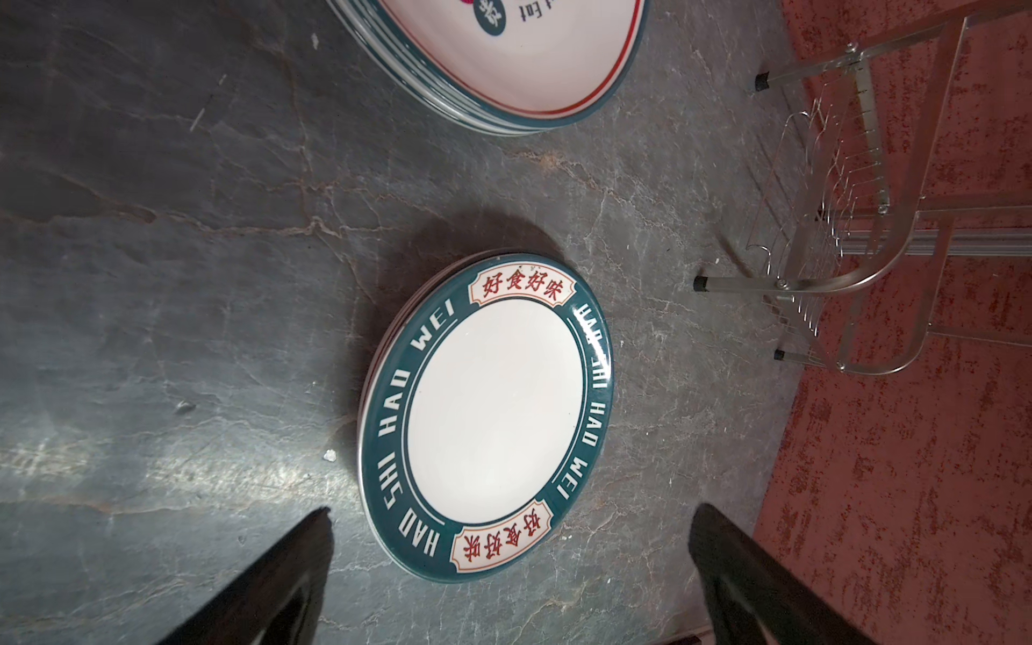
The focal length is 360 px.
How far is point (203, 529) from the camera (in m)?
0.161
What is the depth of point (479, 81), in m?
0.161
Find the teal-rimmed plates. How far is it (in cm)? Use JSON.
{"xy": [498, 401], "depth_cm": 24.2}
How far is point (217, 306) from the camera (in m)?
0.152
